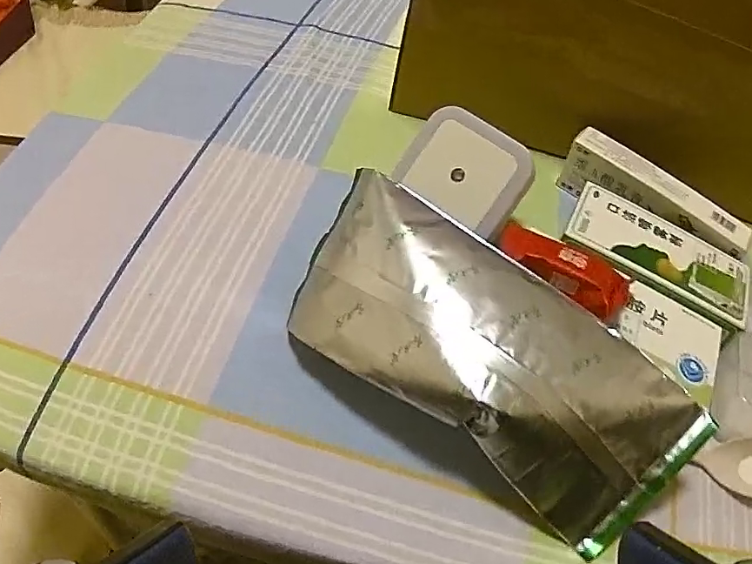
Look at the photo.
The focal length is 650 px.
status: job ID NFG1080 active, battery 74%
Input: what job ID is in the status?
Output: The job ID is NFG1080.
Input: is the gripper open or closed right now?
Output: The gripper is open.
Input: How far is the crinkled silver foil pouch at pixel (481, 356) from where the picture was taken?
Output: 27.1 cm.
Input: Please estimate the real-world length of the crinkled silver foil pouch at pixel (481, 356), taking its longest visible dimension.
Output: 19.7 cm.
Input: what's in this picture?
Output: A shiny silver foil pouch with a green edge lies on a checked tablecloth, with a red packet, some white printed boxes, a pale rounded-corner object and a big brownish box around it.
